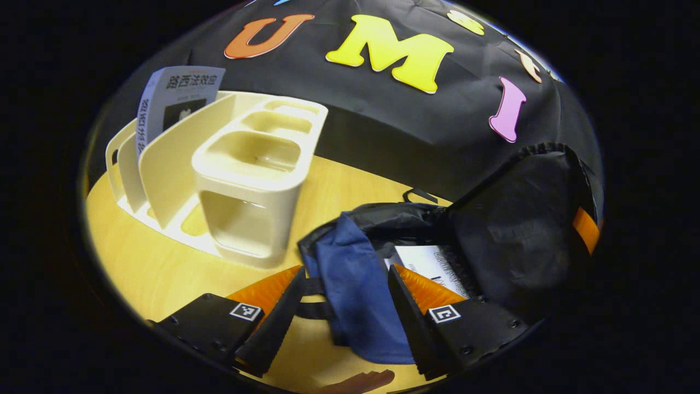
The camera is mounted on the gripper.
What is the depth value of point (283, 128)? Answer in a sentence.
The distance from the camera to point (283, 128) is 8.3 inches.
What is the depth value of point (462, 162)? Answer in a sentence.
The distance from the camera to point (462, 162) is 18.7 inches.
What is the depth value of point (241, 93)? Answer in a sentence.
The distance from the camera to point (241, 93) is 8.2 inches.
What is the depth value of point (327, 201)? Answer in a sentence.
The distance from the camera to point (327, 201) is 14.0 inches.
